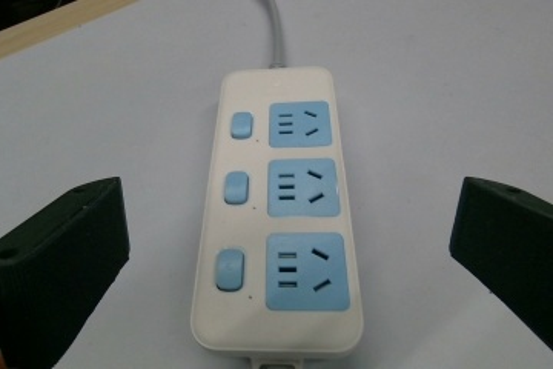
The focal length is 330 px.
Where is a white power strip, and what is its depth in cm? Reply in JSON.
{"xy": [281, 216], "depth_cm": 15.8}
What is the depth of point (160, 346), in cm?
16.0
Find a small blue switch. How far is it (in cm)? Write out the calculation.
Location: (232, 269)
Edges: (229, 249), (229, 291)
Size in the image = 291 - 249 = 42 px
Physical size ≈ 1.8 cm
Distance from the camera = focal length × physical size / size in the image = 330 × 1.8 / 42 = 14.1 cm
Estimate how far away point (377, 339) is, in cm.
15.3
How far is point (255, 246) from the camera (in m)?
0.151
